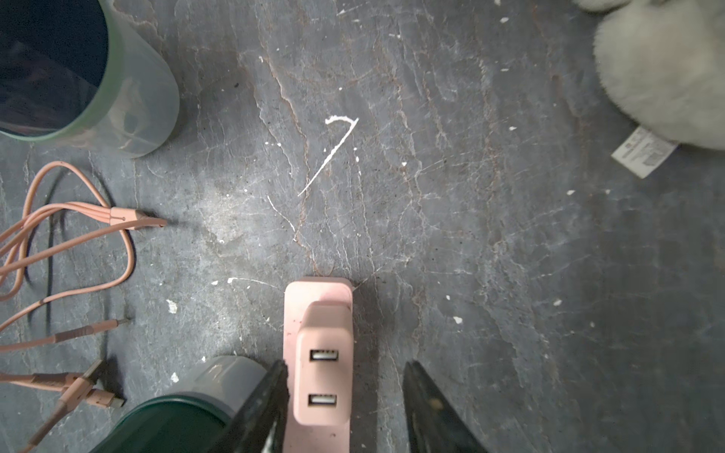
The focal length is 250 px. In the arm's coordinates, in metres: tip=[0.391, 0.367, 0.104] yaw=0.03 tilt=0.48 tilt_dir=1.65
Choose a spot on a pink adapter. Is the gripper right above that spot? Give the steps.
Pink adapter: at (318, 298)
Where the gripper would land: (353, 303)
Gap right in the picture: about -0.022 m
Gap up in the picture: about 0.012 m
Picture right, in the arm's axes = (cos(yaw), sin(yaw)) = (cos(0.03), sin(0.03)) = (1.000, 0.030)
Picture up, in the arm's axes = (-sin(yaw), cos(yaw)) = (-0.030, 1.000)
Move = gap right * picture right + gap up * picture up = -0.022 * (1.000, 0.030) + 0.012 * (-0.030, 1.000) = (-0.022, 0.011) m
New position = tip + move = (0.391, 0.367) + (-0.022, 0.011) = (0.369, 0.378) m
Distance to move = sqrt((-0.022)^2 + 0.011^2) = 0.025 m
Lined up (within 0.02 m)? 0.025 >= 0.02, so no
